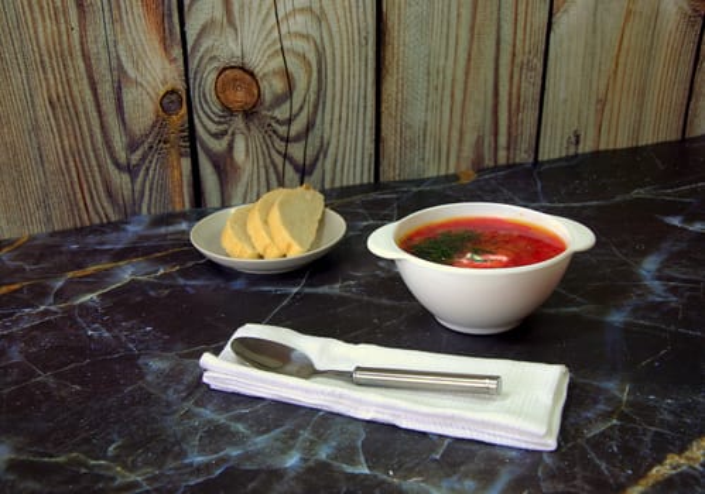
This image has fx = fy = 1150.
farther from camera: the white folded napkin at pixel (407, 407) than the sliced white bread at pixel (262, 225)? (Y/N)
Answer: N
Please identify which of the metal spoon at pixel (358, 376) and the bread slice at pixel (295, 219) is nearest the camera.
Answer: metal spoon
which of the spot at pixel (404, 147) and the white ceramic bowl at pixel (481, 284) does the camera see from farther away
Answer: spot at pixel (404, 147)
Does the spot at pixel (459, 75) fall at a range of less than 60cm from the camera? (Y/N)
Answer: N
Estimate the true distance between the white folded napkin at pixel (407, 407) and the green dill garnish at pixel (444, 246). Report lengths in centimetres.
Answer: 17.0
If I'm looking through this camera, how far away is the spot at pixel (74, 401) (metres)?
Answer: 0.863
